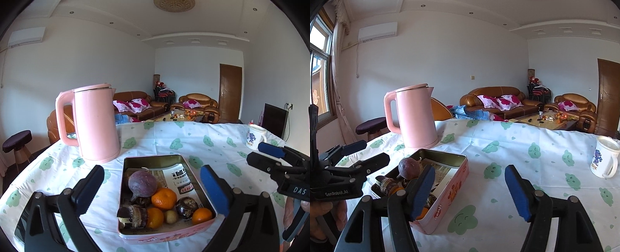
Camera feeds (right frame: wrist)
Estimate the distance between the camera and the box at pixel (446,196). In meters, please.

0.20

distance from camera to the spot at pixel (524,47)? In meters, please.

3.67

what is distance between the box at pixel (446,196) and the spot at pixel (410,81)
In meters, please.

2.50

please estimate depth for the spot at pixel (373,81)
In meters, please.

1.87

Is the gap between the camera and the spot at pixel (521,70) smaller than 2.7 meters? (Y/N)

N

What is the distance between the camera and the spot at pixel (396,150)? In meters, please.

0.45

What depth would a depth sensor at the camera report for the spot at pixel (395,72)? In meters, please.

2.05

